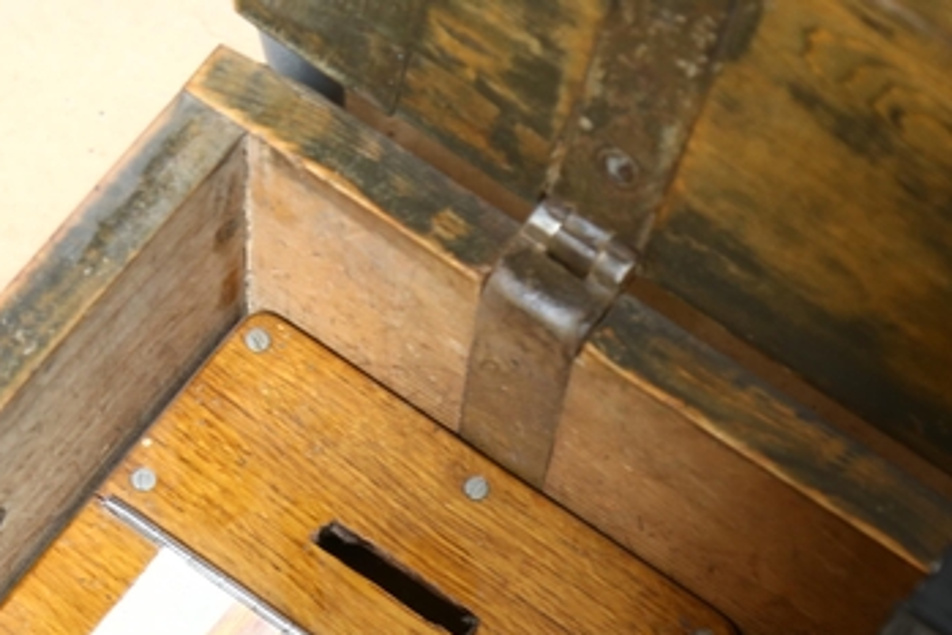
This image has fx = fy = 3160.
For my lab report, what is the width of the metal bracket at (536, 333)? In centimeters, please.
Maybe 3.0 centimeters.

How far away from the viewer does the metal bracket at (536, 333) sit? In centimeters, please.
Its depth is about 89.3 centimeters.

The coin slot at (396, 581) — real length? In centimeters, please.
It measures roughly 5.7 centimeters.

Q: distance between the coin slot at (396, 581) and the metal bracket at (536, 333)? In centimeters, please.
I get 11.3 centimeters.

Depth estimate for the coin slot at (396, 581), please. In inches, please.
Close to 38.4 inches.

